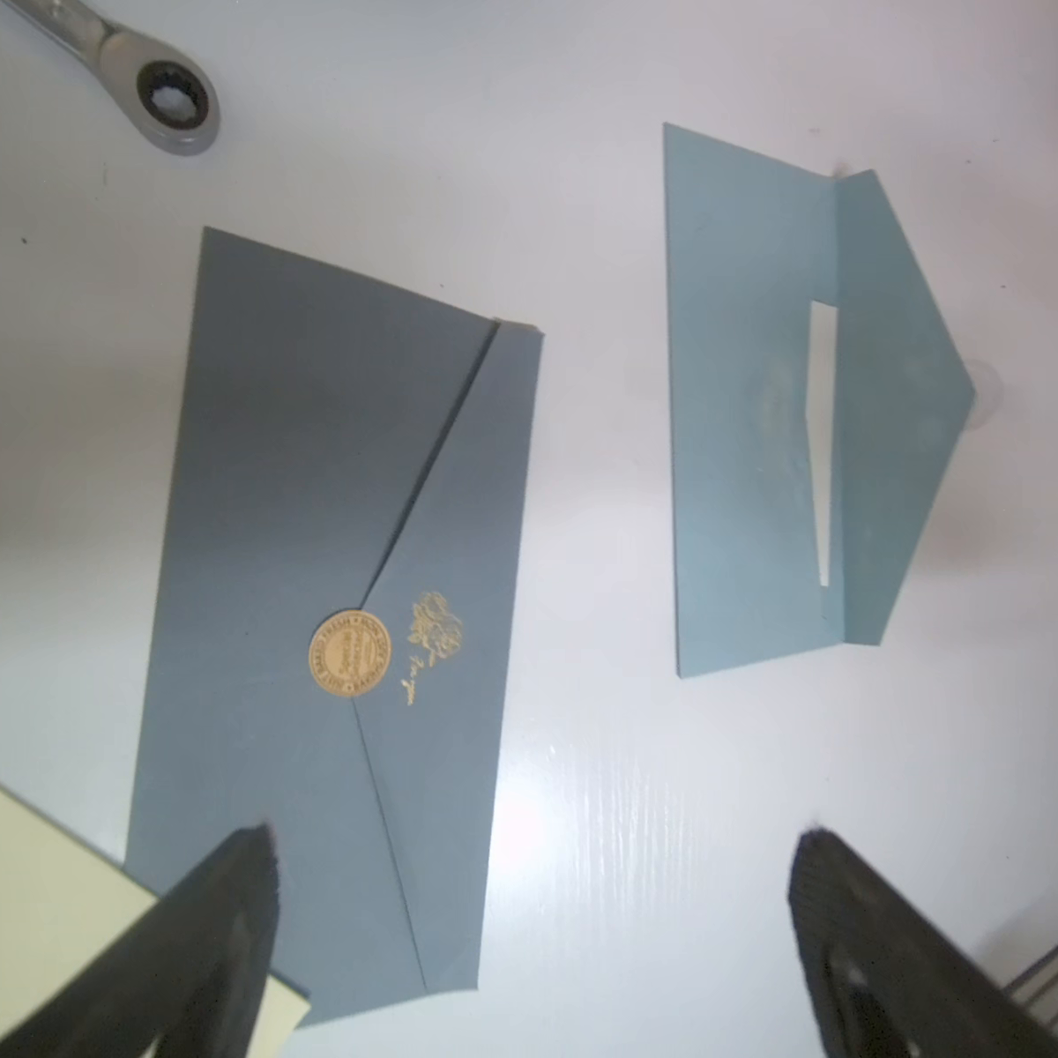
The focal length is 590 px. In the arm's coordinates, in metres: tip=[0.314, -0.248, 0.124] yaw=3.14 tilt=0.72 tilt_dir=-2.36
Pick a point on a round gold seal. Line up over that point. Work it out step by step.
Round gold seal: at (353, 641)
Spot straight below the gripper: (355, 702)
Offset right in the picture ≈ -0.001 m
Offset up in the picture ≈ 0.018 m
Picture right, in the arm's axes = (cos(yaw), sin(yaw)) = (cos(3.14), sin(3.14)) = (-1.000, 0.002)
Picture up, in the arm's axes = (-sin(yaw), cos(yaw)) = (-0.002, -1.000)
Move = offset right × picture right + offset up × picture up = -0.001 × (-1.000, 0.002) + 0.018 × (-0.002, -1.000) = (0.001, -0.018) m
New position = tip + move = (0.314, -0.248) + (0.001, -0.018) = (0.315, -0.266) m
Distance to move = √(0.001² + (-0.018)²) = 0.018 m
Lined up before moving (within 0.02 m)? 0.018 < 0.02, so yes
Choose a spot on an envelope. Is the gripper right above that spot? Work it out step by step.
Envelope: at (358, 394)
Spot straight below the gripper: (355, 702)
Offset right in the picture ≈ 0.000 m
Offset up in the picture ≈ 0.092 m
Picture right, in the arm's axes = (cos(yaw), sin(yaw)) = (cos(3.14), sin(3.14)) = (-1.000, 0.002)
Picture up, in the arm's axes = (-sin(yaw), cos(yaw)) = (-0.002, -1.000)
Move = offset right × picture right + offset up × picture up = 0.000 × (-1.000, 0.002) + 0.092 × (-0.002, -1.000) = (0.000, -0.092) m
New position = tip + move = (0.314, -0.248) + (0.000, -0.092) = (0.314, -0.340) m
Distance to move = √(0.000² + (-0.092)²) = 0.092 m
Lined up (within 0.02 m)? 0.092 ≥ 0.02, so no
